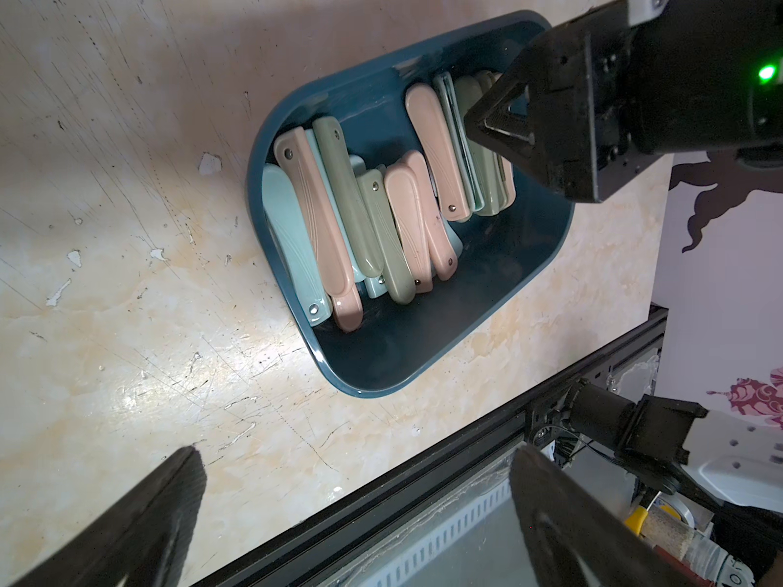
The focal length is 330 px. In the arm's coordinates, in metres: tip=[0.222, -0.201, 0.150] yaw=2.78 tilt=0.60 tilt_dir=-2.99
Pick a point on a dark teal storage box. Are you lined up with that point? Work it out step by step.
Dark teal storage box: pixel (370, 361)
Going straight down, the gripper lands at: (242, 332)
Offset right in the picture ≈ 0.071 m
Offset up in the picture ≈ -0.018 m
Picture right, in the arm's axes = (cos(yaw), sin(yaw)) = (cos(2.78), sin(2.78)) = (-0.935, 0.354)
Picture up, in the arm's axes = (-sin(yaw), cos(yaw)) = (-0.354, -0.935)
Move = offset right · picture right + offset up · picture up = 0.071 · (-0.935, 0.354) + (-0.018) · (-0.354, -0.935) = (-0.060, 0.042) m
Target = tip + move = (0.222, -0.201) + (-0.060, 0.042) = (0.162, -0.159) m
Length of the move = √((-0.060)² + 0.042²) = 0.073 m
Lined up (within 0.02 m)? 0.073 ≥ 0.02, so no
